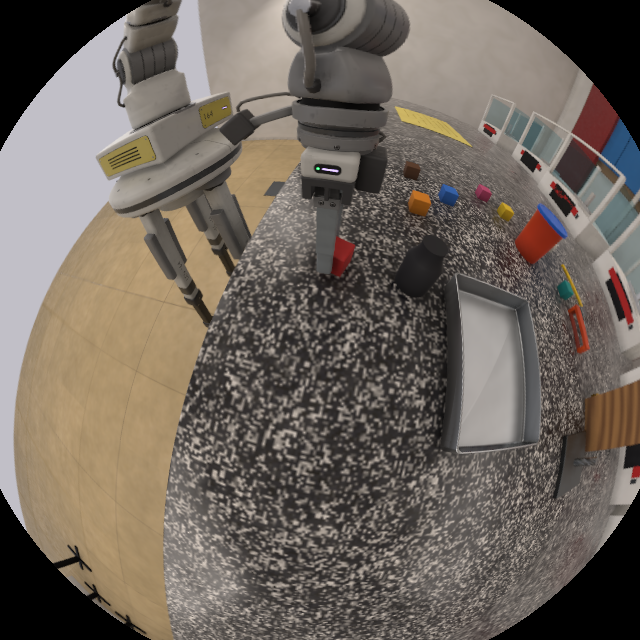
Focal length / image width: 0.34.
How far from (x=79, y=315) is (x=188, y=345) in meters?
1.495

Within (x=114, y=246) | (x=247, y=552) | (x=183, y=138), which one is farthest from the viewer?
(x=114, y=246)

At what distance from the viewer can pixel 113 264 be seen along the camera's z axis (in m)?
1.363

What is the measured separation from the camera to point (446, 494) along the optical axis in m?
0.163

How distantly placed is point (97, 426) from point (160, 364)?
0.795 meters

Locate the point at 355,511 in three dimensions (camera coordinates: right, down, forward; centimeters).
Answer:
(3.6, 19.6, 16.1)

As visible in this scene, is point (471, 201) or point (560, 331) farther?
point (471, 201)

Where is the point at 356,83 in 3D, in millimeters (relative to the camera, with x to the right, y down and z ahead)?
(20, -131, 68)

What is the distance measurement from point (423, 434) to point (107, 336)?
1.926 meters

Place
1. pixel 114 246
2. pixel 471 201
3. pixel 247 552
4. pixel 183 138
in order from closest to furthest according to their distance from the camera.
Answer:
pixel 247 552
pixel 183 138
pixel 471 201
pixel 114 246

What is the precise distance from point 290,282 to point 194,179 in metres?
0.273

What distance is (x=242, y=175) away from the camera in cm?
185.2

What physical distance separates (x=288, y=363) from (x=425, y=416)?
0.532ft

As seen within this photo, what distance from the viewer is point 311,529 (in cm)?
15.0

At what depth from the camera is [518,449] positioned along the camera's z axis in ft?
0.575

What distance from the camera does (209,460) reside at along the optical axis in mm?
177

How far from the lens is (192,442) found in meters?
0.183

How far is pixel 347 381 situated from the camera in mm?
220

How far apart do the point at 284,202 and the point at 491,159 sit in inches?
46.09

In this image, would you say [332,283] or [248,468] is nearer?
[248,468]

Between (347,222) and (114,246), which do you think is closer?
(347,222)

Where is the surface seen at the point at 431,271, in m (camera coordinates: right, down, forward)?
(0.126, -0.055, 0.220)

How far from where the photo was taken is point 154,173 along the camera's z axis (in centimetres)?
24.5
